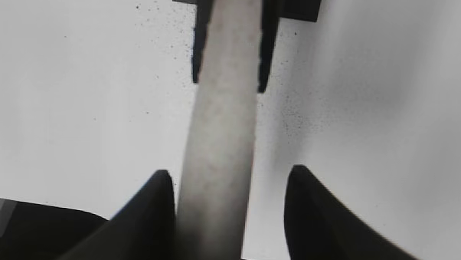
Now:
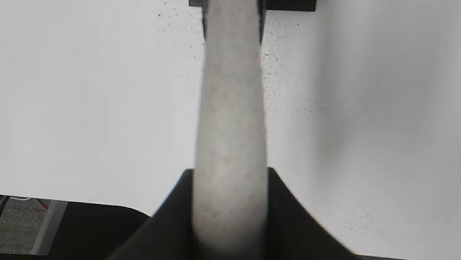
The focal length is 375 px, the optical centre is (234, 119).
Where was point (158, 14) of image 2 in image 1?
[137, 6]
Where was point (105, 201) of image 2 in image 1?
[61, 203]
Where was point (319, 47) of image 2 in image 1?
[315, 62]
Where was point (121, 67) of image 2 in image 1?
[88, 61]
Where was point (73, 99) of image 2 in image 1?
[29, 91]
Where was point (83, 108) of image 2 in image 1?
[40, 102]
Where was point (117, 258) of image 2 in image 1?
on the gripper
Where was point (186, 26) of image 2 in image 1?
[168, 23]
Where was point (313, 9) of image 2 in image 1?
[314, 20]
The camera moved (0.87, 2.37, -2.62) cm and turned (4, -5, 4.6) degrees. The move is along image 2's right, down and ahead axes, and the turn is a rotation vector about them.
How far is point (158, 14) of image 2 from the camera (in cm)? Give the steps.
Match in image 1: (137, 6)
Lens distortion: small
Without the rotation = (137, 6) rotated by (-4, 5, -4.6) degrees = (165, 42)
Parallax in y = 42 − 14 = 28 px
Pixels from centre = 42 − 119 = -77 px
Depth = (focal length × move down − pixels from centre × move ahead) ÷ parallax = (375 × 2.37 − (-77) × (-2.62)) ÷ 28 = (888.75 − 201.74) ÷ 28 = 687.01 ÷ 28 = 24.5 cm
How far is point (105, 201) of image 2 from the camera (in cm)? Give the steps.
Match in image 1: (61, 203)
Lens distortion: small
Without the rotation = (61, 203) rotated by (-4, 5, -4.6) degrees = (104, 240)
Parallax in y = 240 − 201 = 39 px
Pixels from centre = 240 − 119 = 121 px
Depth = (focal length × move down − pixels from centre × move ahead) ÷ parallax = (375 × 2.37 − 121 × (-2.62)) ÷ 39 = (888.75 − (-317.02)) ÷ 39 = 1205.77 ÷ 39 = 30.9 cm
